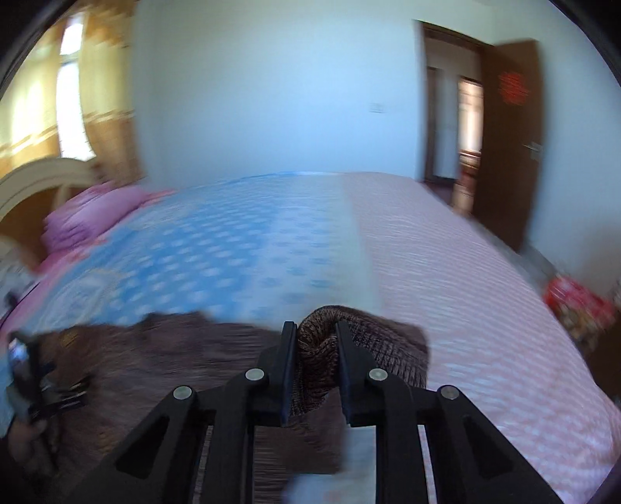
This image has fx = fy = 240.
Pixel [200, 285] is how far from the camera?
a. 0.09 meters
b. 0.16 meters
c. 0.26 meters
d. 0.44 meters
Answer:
d.
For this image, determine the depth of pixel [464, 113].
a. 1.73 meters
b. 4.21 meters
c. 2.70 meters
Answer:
c.
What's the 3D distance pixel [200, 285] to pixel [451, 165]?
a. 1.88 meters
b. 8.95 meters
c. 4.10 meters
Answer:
c.
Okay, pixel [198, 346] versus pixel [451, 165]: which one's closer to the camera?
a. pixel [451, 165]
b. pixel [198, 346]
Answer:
b.
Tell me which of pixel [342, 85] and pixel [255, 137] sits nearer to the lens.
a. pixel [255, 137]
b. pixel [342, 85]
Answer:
b.
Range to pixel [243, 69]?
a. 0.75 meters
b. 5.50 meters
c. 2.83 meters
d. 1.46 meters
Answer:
d.
